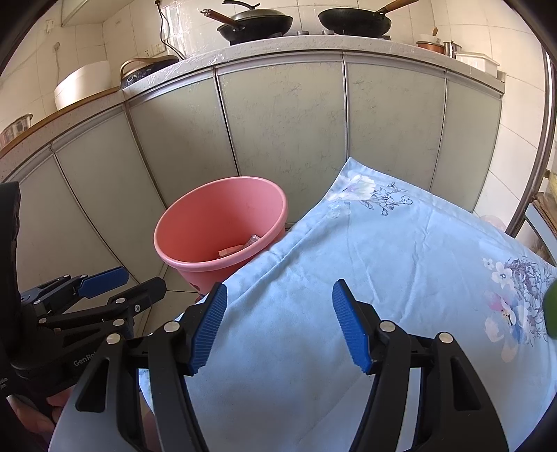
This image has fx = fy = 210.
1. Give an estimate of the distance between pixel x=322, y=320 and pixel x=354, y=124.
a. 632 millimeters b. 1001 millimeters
a. 632 millimeters
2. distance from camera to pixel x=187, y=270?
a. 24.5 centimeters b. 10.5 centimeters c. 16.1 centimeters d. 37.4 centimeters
a. 24.5 centimeters
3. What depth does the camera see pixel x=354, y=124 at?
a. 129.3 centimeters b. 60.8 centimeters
b. 60.8 centimeters
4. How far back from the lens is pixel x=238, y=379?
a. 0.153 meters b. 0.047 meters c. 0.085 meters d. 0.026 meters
a. 0.153 meters
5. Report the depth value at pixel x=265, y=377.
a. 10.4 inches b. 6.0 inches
b. 6.0 inches
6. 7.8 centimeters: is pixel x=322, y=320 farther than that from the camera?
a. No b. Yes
b. Yes
